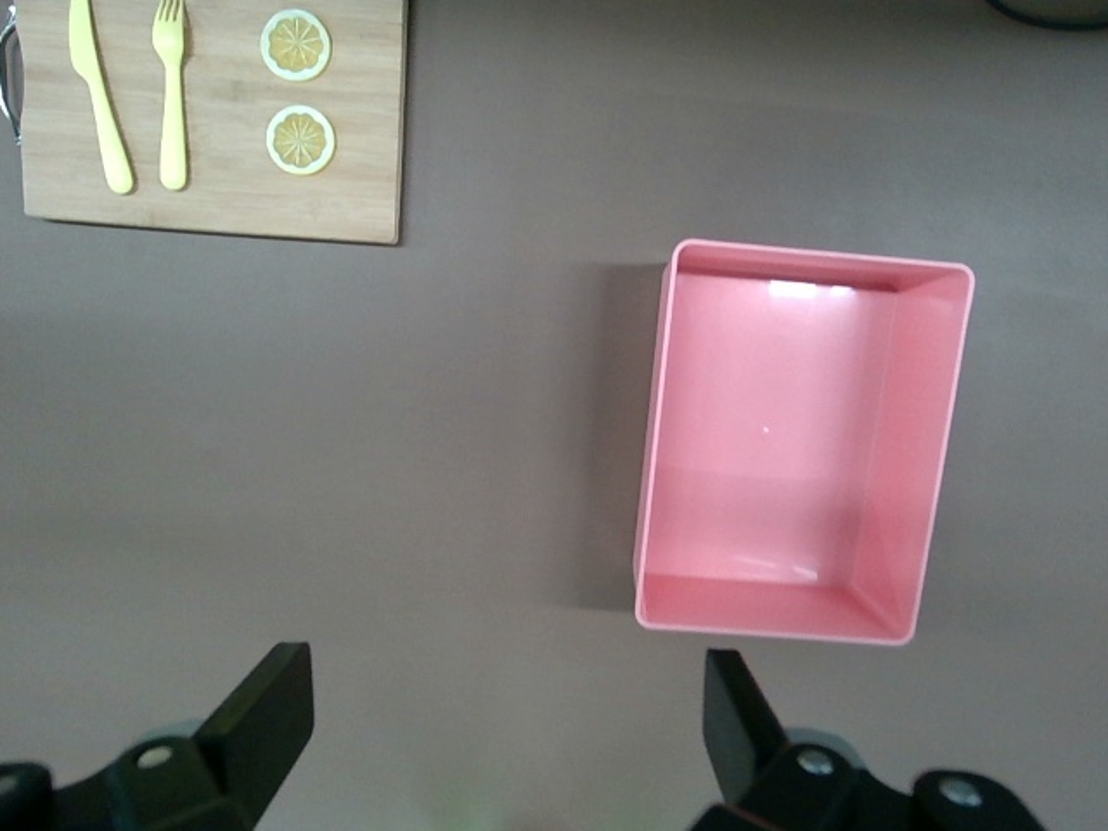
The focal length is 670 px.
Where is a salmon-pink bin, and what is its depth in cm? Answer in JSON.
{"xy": [805, 364], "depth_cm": 62.8}
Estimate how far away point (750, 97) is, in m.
0.593
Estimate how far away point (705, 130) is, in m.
0.596
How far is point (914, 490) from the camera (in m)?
0.575
